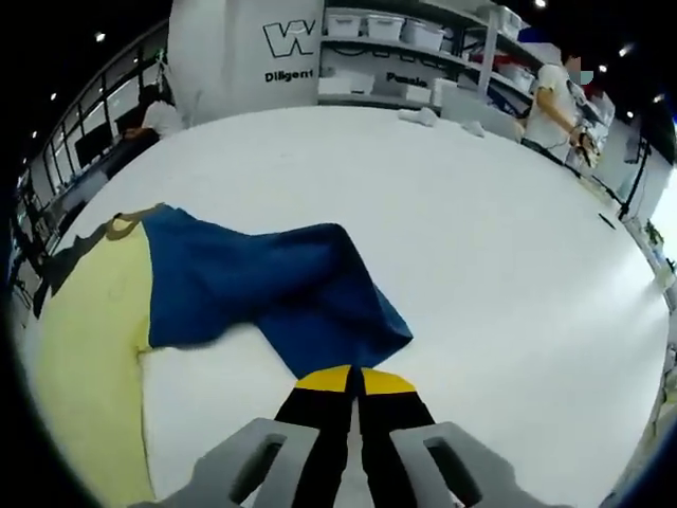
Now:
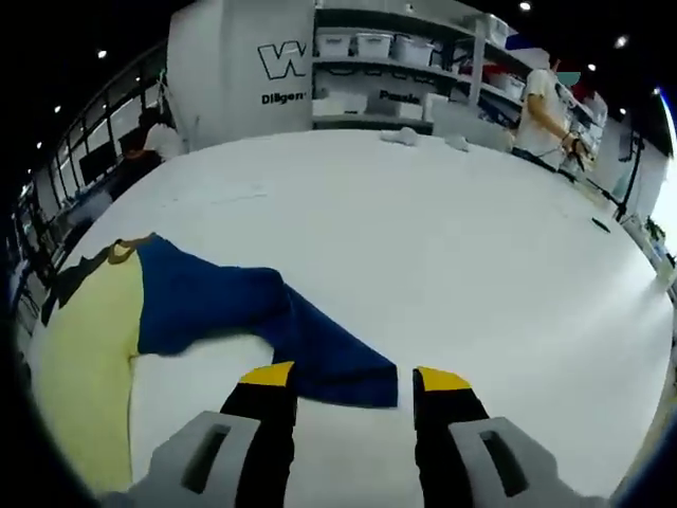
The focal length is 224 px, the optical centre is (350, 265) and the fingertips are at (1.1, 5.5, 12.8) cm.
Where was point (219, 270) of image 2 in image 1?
[248, 239]
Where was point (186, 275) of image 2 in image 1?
[205, 248]
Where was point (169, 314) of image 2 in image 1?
[185, 298]
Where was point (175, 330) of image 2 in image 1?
[192, 317]
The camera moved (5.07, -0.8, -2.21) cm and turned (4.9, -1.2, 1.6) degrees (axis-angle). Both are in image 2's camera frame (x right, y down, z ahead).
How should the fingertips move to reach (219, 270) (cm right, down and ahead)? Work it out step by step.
Same point in image 1: (248, 239)
Lens distortion: too large to triangulate
Depth: about 19.0 cm
Right of the camera: about -12.7 cm
Down from the camera: about 0.4 cm
From the fingertips = (right, down, depth) - fingertips = (-12.7, 0.4, 19.0) - (1.1, 5.5, 12.8) = (-13.8, -5.1, 6.2) cm
Would the fingertips close on that exact spot? no
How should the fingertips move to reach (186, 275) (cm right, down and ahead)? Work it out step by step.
Same point in image 1: (205, 248)
Lens distortion: too large to triangulate
Depth: about 19.0 cm
Right of the camera: about -17.4 cm
Down from the camera: about 1.0 cm
From the fingertips = (right, down, depth) - fingertips = (-17.4, 1.0, 19.0) - (1.1, 5.5, 12.8) = (-18.5, -4.5, 6.2) cm
Would the fingertips close on that exact spot? no
